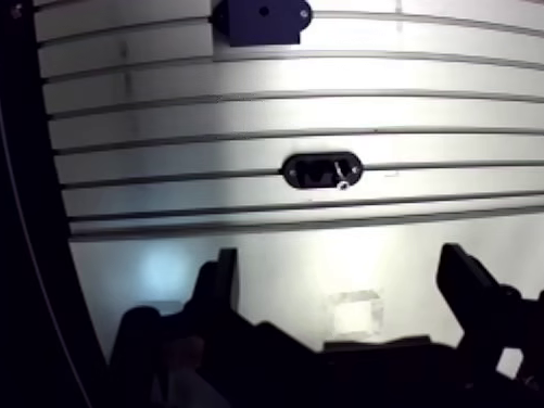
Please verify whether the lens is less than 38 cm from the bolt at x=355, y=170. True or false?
False
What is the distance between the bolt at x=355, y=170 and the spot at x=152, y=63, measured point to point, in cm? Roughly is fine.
I'd say 29 cm.
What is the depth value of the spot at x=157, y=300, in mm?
About 595 mm from the camera.
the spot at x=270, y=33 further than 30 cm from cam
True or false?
True
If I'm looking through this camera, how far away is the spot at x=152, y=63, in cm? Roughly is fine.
It's 48 cm away.
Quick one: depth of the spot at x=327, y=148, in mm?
533 mm from the camera.
